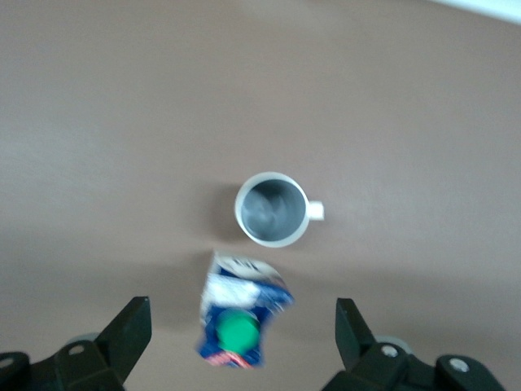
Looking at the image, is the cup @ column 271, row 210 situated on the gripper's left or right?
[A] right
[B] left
[A] right
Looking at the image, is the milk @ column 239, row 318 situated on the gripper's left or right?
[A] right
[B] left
[B] left
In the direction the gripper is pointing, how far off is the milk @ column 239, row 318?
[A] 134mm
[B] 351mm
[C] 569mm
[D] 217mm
[A] 134mm
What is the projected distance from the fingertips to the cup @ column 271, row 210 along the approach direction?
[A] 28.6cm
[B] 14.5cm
[A] 28.6cm
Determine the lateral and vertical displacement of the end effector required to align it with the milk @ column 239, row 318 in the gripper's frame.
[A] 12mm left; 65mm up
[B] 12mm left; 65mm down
[B] 12mm left; 65mm down
